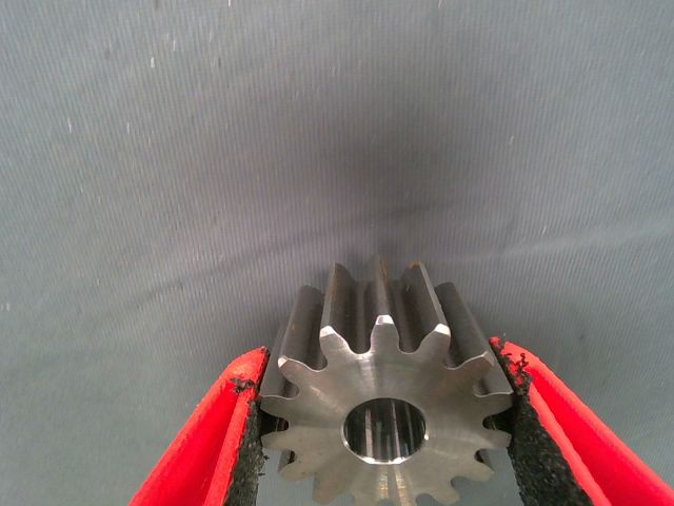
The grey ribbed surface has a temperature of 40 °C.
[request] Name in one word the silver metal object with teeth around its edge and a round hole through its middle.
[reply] Gear
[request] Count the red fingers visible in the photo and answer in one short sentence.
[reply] There are two red fingers.
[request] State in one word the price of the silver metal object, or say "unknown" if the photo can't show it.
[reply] Unknown
[request] what depth is the spot at pixel x=384, y=394 at
[reply] 7.3 cm
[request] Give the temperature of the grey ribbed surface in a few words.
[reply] It is 40 °C.
